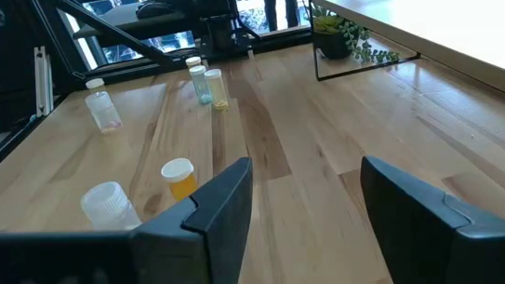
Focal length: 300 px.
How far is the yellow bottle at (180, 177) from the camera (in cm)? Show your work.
True span ≈ 2.3 cm
Edges: (168, 184), (193, 171)
Span in pixels = √((193 − 168)² + (184 − 171)²) = 28 px
Distance = focal length × true span / span in pixels = 300 × 2.3 / 28 = 24.6 cm
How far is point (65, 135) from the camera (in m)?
0.488
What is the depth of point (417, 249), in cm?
7.2
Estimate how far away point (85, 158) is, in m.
0.418
